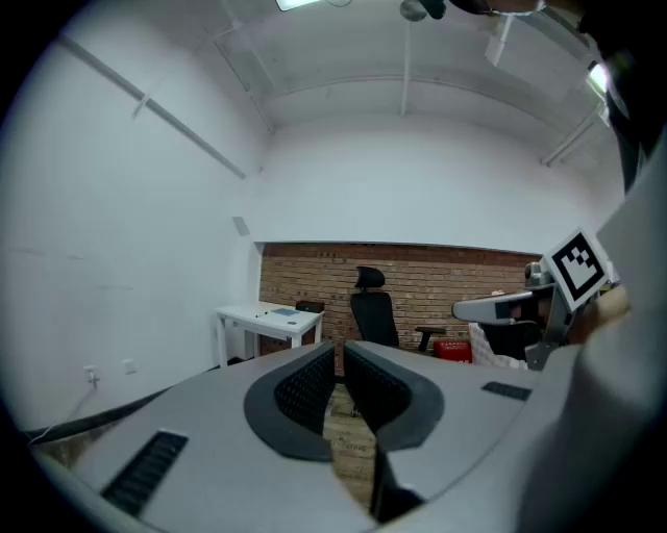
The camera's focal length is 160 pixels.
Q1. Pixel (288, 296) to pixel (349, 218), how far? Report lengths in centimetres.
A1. approximately 101.4 cm

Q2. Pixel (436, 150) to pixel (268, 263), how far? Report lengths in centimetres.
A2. approximately 224.2 cm

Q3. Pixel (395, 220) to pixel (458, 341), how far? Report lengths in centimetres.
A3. approximately 128.5 cm

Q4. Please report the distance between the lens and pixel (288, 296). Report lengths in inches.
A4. approximately 63.8 in

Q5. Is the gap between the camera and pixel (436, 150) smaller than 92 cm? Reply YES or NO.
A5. NO

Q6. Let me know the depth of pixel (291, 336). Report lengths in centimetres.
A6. approximately 97.3 cm

